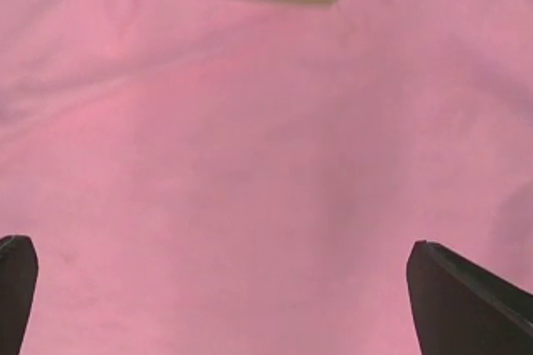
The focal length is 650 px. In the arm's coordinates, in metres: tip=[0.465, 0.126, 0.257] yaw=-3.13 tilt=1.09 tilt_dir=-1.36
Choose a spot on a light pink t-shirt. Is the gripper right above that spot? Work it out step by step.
Light pink t-shirt: pixel (224, 169)
Spot straight below the gripper: (371, 278)
Gap right in the image ≈ -0.085 m
Gap up in the image ≈ 0.066 m
Image right, in the arm's axes = (cos(yaw), sin(yaw)) = (cos(-3.13), sin(-3.13)) = (-1.000, -0.012)
Image up, in the arm's axes = (-sin(yaw), cos(yaw)) = (0.012, -1.000)
Move = gap right × image right + gap up × image up = -0.085 × (-1.000, -0.012) + 0.066 × (0.012, -1.000) = (0.086, -0.065) m
New position = tip + move = (0.465, 0.126) + (0.086, -0.065) = (0.551, 0.061) m
Length of the move = √(0.086² + (-0.065)²) = 0.108 m
Lined up (within 0.02 m)? 0.108 ≥ 0.02, so no
